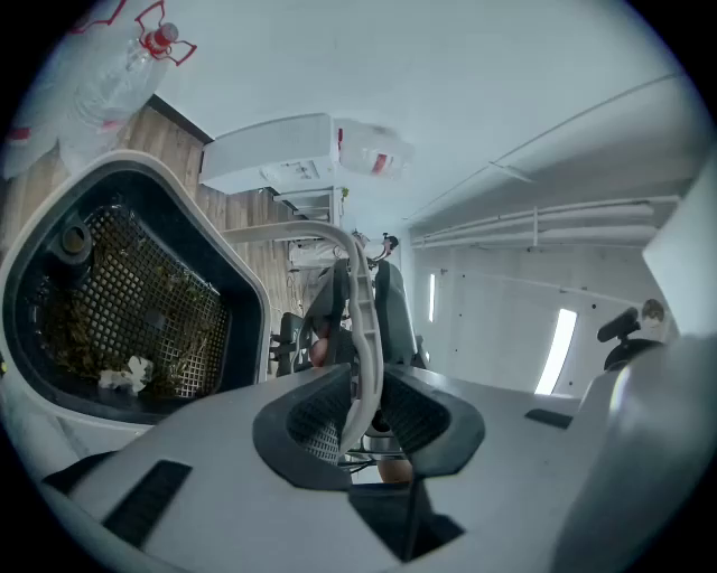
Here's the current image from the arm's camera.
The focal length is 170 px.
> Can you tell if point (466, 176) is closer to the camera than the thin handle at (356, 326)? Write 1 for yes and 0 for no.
0
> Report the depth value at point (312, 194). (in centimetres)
174.5
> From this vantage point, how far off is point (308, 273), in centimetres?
303.8
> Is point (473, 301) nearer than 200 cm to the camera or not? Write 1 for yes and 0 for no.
0
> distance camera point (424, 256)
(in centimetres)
445.6
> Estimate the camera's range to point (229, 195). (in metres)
0.998
